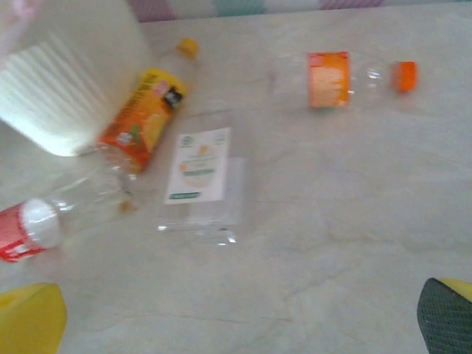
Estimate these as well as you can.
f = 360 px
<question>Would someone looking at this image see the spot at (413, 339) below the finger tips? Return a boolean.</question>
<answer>True.</answer>
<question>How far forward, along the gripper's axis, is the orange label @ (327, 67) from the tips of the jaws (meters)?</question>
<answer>About 0.312m.</answer>
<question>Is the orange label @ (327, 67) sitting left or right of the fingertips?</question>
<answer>Right.</answer>
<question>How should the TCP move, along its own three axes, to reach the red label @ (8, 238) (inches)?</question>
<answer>9.7in left / 6.6in down / 9.3in forward.</answer>
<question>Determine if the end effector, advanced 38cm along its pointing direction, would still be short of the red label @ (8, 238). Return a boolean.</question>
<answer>False</answer>
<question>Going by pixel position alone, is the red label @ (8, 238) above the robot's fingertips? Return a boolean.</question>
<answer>True.</answer>
